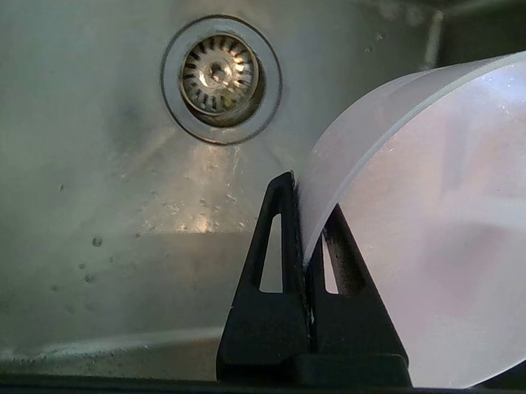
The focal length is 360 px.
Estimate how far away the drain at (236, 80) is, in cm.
35.7
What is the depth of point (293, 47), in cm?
35.6
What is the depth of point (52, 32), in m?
0.283
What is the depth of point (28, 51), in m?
0.281
